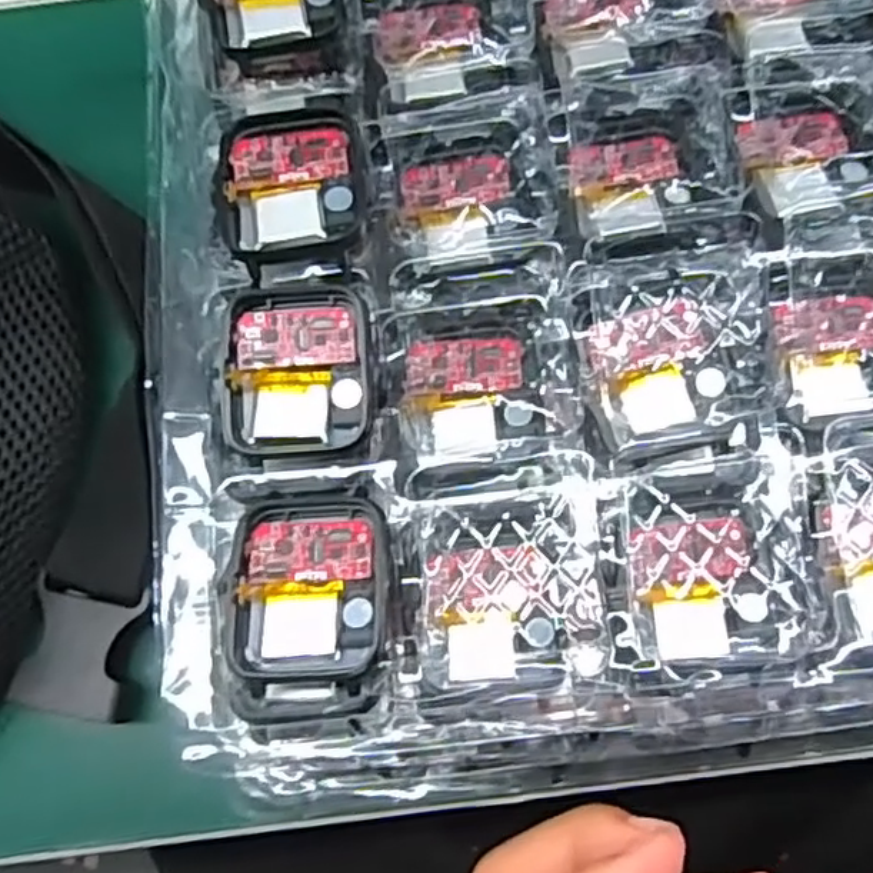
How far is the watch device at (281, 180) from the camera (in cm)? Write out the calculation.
Endpoints: (290, 117), (290, 259)
Real size ≈ 3.8 cm
Size in pixels = 259 - 117 = 142 px
Focal length ≈ 860 px
Distance = focal length · real size / size in pixels = 860 · 3.8 / 142 = 23.0 cm
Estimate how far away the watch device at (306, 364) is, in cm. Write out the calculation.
Endpoints: (296, 293), (296, 454)
Real size ≈ 4.1 cm
Size in pixels = 454 - 293 = 161 px
Distance = focal length · real size / size in pixels = 860 · 4.1 / 161 = 21.9 cm
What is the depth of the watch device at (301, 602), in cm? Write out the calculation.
Endpoints: (309, 506), (309, 678)
Real size ≈ 4.1 cm
Size in pixels = 678 - 506 = 172 px
Distance = focal length · real size / size in pixels = 860 · 4.1 / 172 = 20.5 cm
